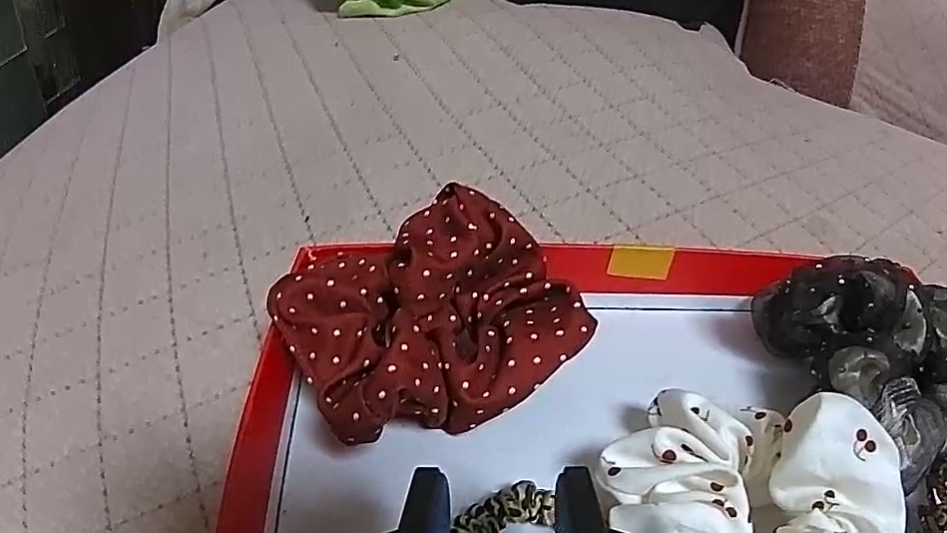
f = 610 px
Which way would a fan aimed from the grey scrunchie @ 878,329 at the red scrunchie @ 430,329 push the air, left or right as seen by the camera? Left.
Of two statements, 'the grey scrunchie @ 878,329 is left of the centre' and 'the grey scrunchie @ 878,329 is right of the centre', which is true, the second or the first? The second.
